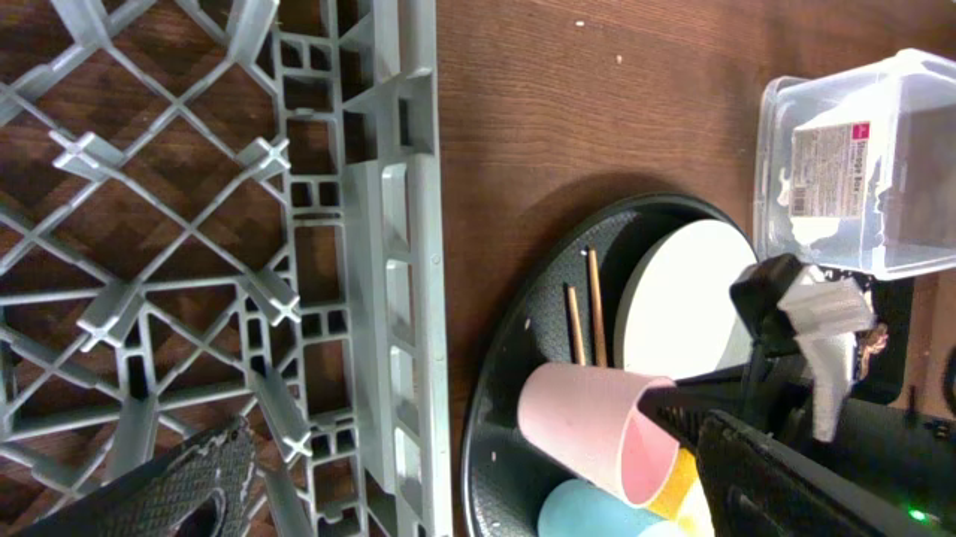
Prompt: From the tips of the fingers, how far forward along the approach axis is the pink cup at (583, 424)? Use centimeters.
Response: 14.8

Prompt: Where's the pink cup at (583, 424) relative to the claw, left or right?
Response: right

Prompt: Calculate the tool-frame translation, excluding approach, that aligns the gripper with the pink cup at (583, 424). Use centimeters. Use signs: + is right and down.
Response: (6.3, 13.8)

